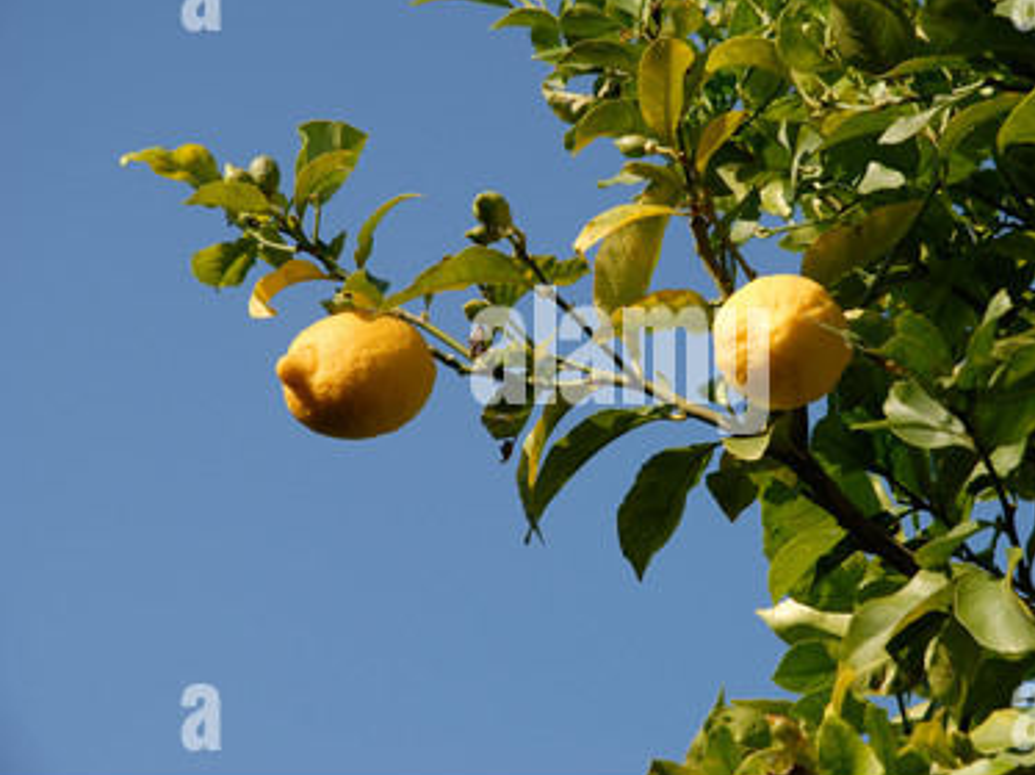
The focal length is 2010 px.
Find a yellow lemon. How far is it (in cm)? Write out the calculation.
Position in the image: (358, 375)
Edge pixels: (283, 383), (433, 366)
Size in pixels = √((433 - 283)² + (383 - 366)²) = 151 px
Actual size ≈ 8.8 cm
Depth = focal length × actual size / size in pixels = 2010 × 8.8 / 151 = 117.1 cm
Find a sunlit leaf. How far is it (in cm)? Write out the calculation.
Position in the image: (463, 275)
Edge pixels: (388, 297), (516, 264)
Size in pixels = √((516 - 388)² + (297 - 264)²) = 132 px
Actual size ≈ 7.5 cm
Depth = focal length × actual size / size in pixels = 2010 × 7.5 / 132 = 114.2 cm
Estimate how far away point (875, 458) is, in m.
1.293
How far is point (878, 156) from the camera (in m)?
1.277
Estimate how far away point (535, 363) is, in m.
1.171
